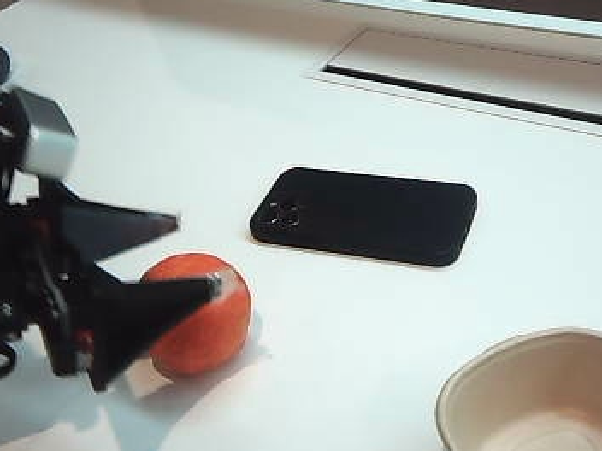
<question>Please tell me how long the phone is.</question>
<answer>Approx. 0.166m.</answer>
